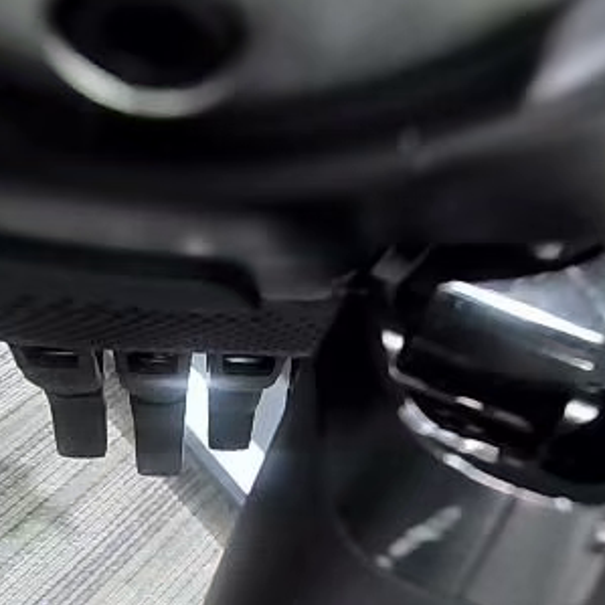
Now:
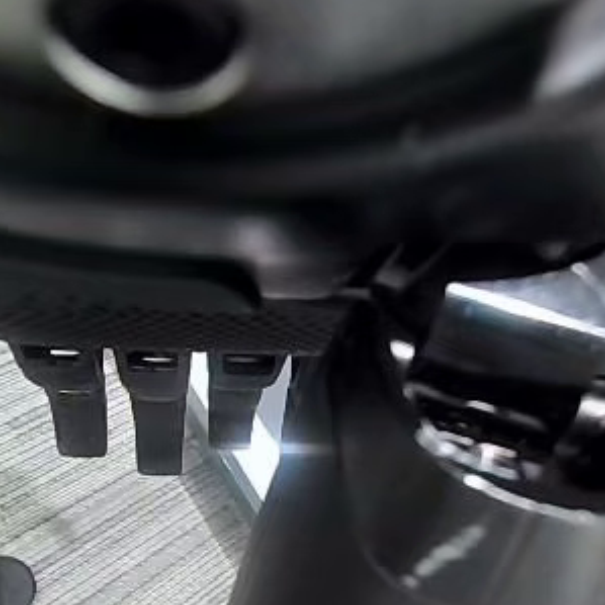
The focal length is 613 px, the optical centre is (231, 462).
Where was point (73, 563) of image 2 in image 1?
out of view
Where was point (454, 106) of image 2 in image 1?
on the gripper
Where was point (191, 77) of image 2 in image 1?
on the gripper
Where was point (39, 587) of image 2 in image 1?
out of view
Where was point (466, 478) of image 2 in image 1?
moved
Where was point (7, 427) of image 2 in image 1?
out of view
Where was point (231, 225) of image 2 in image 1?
on the gripper
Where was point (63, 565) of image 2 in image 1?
out of view
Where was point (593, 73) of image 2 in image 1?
on the gripper
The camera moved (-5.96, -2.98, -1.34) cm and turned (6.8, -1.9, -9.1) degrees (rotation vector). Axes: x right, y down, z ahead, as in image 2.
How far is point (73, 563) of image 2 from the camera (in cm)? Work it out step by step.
In image 1: out of view, so can't triangulate
Depth by eye ≈ 54.8 cm
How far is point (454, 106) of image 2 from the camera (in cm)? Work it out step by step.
In image 1: it moves with the camera, so can't triangulate
Depth by eye ≈ 4.5 cm
